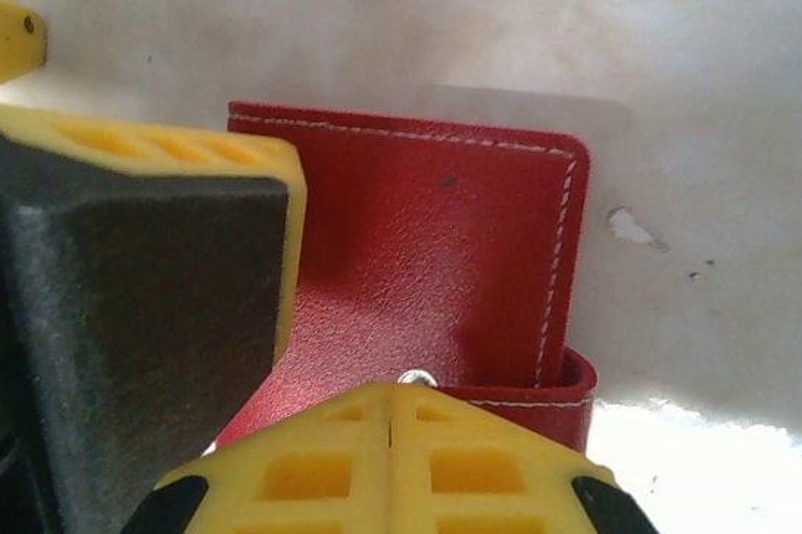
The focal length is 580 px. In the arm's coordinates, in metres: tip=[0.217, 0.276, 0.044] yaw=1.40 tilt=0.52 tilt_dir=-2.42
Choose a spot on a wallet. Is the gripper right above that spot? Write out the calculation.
Wallet: at (442, 228)
Where the gripper would land: (433, 365)
Error right in the image: about 0.002 m
Error up in the image: about 0.028 m
Image right, in the arm's axes = (cos(yaw), sin(yaw)) = (cos(1.40), sin(1.40)) = (0.170, 0.985)
Image up, in the arm's axes = (-sin(yaw), cos(yaw)) = (-0.985, 0.170)
Move = error right * image right + error up * image up = 0.002 * (0.170, 0.985) + 0.028 * (-0.985, 0.170) = (-0.027, 0.007) m
Goal = tip + move = (0.217, 0.276) + (-0.027, 0.007) = (0.190, 0.283) m
Distance to move = sqrt((-0.027)^2 + 0.007^2) = 0.028 m
Lined up (within 0.02 m)? 0.028 >= 0.02, so no
